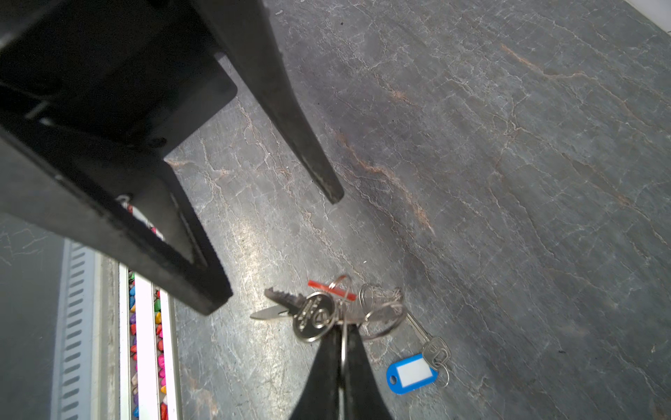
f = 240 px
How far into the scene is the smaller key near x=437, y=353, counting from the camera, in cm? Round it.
22

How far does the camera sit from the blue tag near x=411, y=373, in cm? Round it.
21

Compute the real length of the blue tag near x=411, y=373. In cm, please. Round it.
4

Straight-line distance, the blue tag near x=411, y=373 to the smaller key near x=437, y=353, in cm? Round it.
3

